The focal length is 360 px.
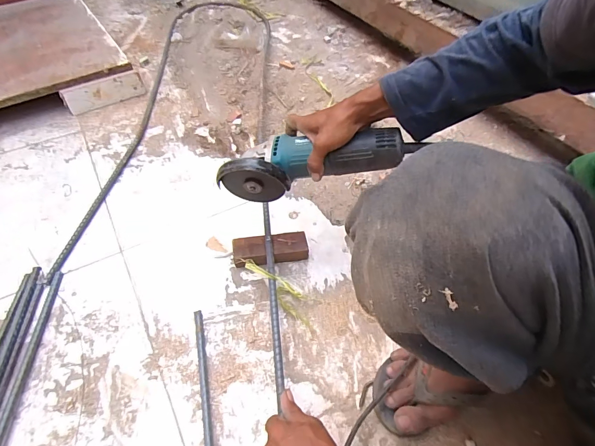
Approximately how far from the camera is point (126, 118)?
0.91m

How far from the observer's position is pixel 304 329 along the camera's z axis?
1.853ft

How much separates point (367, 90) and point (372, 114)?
31 mm

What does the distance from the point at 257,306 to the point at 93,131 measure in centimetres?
62.2

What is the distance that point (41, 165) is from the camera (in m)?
0.79

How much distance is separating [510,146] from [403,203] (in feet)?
2.58

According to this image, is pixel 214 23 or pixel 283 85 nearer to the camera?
pixel 283 85

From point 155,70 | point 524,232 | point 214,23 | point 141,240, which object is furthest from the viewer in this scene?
point 214,23

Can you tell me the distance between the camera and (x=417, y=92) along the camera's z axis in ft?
1.45

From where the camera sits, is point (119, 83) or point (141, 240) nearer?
point (141, 240)

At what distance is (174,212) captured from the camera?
27.73 inches

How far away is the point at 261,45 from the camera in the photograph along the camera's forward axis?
1146mm

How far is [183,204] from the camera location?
2.358 feet

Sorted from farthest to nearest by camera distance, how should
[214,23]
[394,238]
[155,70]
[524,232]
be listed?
[214,23] → [155,70] → [394,238] → [524,232]

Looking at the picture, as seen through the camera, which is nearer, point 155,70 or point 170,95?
point 170,95

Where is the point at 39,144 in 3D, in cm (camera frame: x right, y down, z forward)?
(-59.6, -18.1, 83.9)

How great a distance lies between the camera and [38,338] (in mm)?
546

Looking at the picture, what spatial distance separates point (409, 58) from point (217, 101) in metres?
0.62

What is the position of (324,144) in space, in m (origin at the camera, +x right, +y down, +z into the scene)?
(0.036, -0.107, 0.494)

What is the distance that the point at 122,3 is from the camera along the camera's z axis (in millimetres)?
1374

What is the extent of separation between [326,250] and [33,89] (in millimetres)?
779

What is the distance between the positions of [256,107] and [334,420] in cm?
73.3

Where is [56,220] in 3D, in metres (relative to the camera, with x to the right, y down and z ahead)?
(-0.461, -0.004, 0.695)
